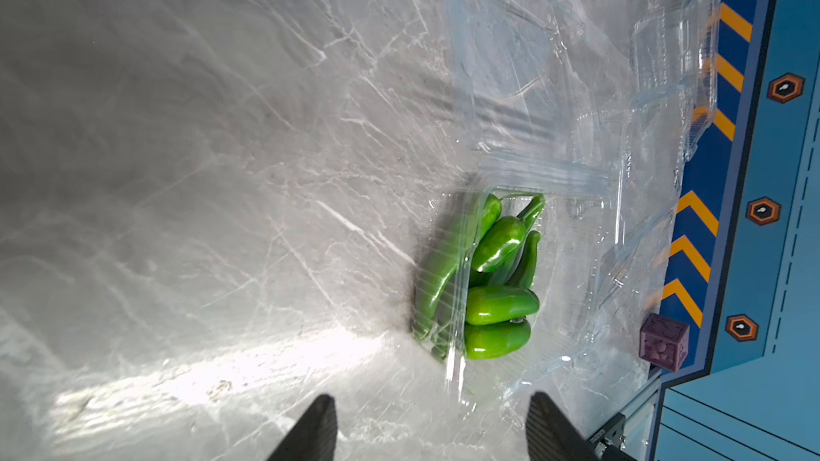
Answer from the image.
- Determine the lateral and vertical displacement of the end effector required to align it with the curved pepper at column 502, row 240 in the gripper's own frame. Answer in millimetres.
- You'd move 44 mm to the right and 27 mm down.
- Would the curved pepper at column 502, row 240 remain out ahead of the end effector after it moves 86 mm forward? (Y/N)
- Y
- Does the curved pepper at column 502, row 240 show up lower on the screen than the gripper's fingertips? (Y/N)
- N.
